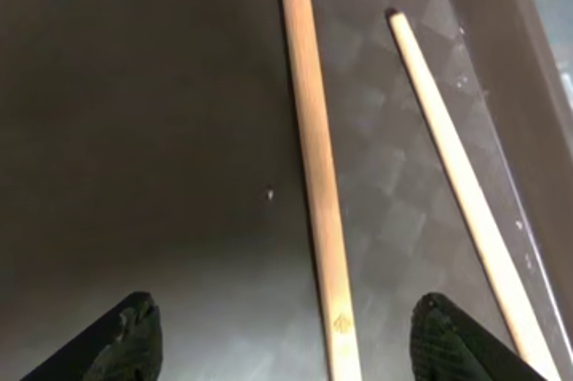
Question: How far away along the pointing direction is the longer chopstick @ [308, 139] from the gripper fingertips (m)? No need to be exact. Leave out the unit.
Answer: 0.05

